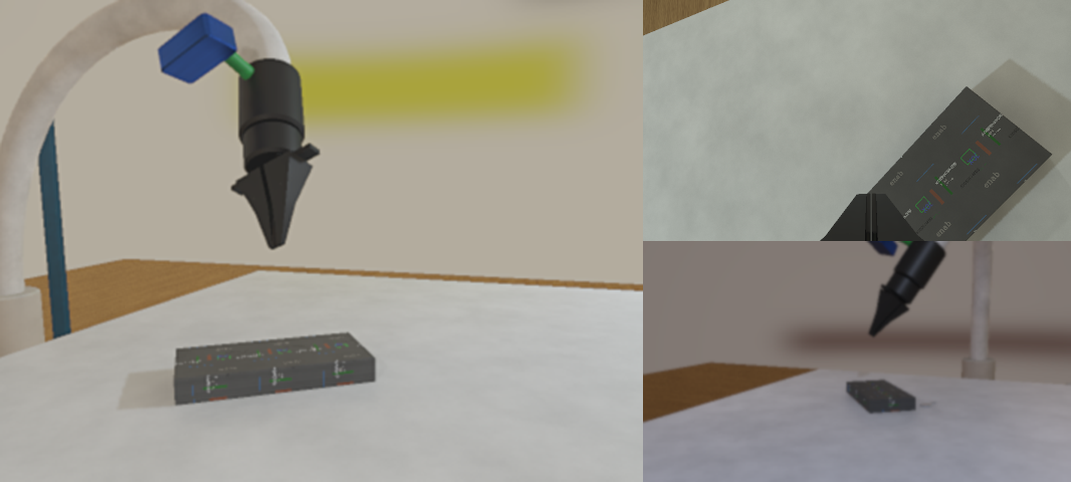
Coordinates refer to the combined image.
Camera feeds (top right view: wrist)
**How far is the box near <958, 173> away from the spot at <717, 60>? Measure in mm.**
328mm

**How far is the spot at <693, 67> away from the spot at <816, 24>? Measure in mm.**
191mm

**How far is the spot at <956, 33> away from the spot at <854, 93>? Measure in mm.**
115mm

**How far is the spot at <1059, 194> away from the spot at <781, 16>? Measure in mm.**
335mm

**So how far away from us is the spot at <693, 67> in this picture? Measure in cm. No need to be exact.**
41cm

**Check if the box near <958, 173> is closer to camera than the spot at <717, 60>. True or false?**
true

